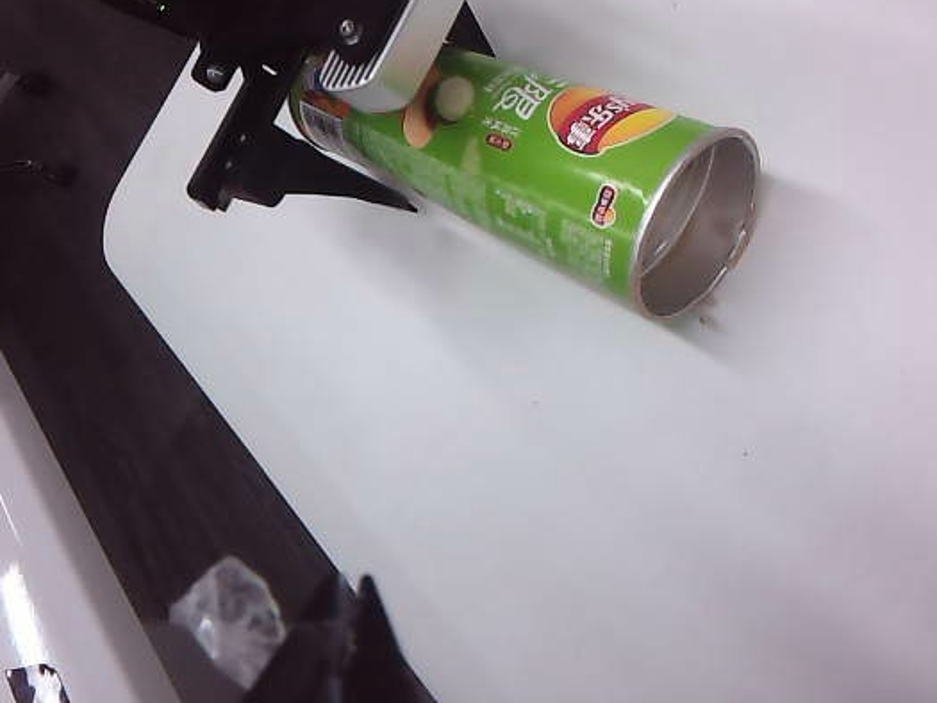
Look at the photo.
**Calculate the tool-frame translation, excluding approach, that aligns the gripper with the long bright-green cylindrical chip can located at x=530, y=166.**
Right 4.1 cm, down 3.2 cm

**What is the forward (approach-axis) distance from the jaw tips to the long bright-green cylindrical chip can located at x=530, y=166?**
~19.4 cm

